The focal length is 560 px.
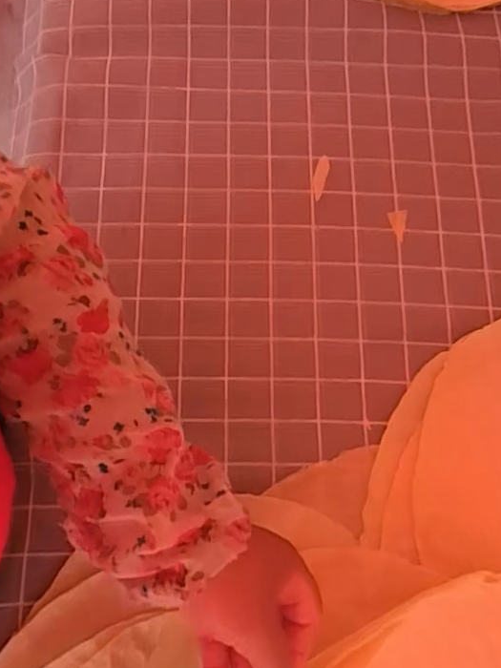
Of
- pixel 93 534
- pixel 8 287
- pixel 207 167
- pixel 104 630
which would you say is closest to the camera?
pixel 8 287

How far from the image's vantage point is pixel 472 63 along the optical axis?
524 mm

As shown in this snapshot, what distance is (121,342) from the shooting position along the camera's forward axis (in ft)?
1.037

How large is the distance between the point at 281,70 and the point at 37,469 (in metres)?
0.427

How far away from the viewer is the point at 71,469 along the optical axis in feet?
1.031

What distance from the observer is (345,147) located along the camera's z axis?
51.3cm

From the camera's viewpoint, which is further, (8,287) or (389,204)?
(389,204)

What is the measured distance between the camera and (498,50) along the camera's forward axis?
527 millimetres

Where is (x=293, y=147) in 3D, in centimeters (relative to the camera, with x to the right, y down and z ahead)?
(4.2, -18.2, 51.3)

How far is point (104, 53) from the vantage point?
1.647 ft

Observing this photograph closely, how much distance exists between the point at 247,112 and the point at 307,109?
0.059 metres

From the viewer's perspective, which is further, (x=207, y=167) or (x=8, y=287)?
(x=207, y=167)

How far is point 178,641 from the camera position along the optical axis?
0.466m

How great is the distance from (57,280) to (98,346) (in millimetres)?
42

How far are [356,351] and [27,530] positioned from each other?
1.011 ft

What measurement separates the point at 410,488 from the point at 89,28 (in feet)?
1.691

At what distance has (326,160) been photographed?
1.678ft

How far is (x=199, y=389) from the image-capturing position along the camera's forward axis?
49.3 cm

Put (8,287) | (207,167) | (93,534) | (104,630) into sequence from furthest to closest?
(207,167), (104,630), (93,534), (8,287)

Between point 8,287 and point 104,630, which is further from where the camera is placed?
point 104,630

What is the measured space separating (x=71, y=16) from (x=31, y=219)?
1.128 ft

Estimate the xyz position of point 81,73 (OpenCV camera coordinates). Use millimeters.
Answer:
(-163, -253, 499)

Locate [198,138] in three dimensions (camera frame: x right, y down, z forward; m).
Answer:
(-0.050, -0.189, 0.507)
